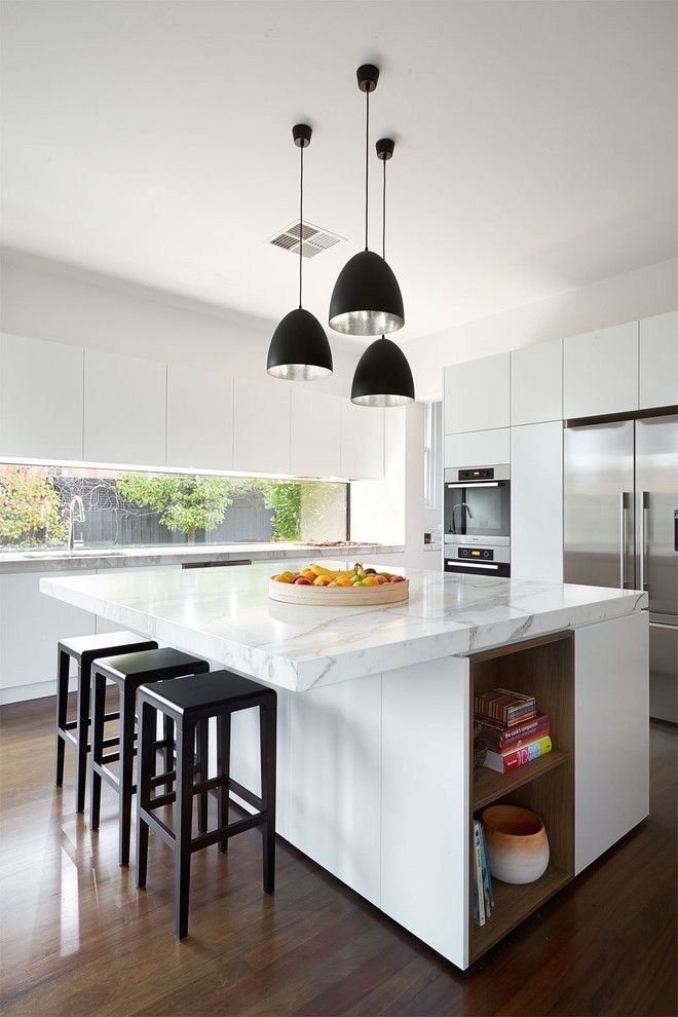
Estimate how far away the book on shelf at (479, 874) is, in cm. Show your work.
Edges: (477, 821), (482, 925)
Actual size ≈ 27.4 cm
Apparent size = √((482 − 477)² + (925 − 821)²) = 104 px
Focal length ≈ 590 px
Distance = focal length × actual size / apparent size = 590 × 27.4 / 104 = 155.4 cm
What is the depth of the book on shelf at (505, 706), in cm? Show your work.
Edges: (475, 702), (537, 713)
Actual size ≈ 19.8 cm
Apparent size = √((537 − 475)² + (713 − 702)²) = 63 px
Distance = focal length × actual size / apparent size = 590 × 19.8 / 63 = 185.4 cm
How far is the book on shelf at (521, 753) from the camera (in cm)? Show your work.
Edges: (483, 766), (552, 747)
Actual size ≈ 21.1 cm
Apparent size = √((552 − 483)² + (766 − 747)²) = 72 px
Distance = focal length × actual size / apparent size = 590 × 21.1 / 72 = 172.9 cm
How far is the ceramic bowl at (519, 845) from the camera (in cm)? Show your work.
Edges: (515, 806), (515, 885)
Actual size ≈ 23.2 cm
Apparent size = 885 − 806 = 79 px
Distance = focal length × actual size / apparent size = 590 × 23.2 / 79 = 173.3 cm
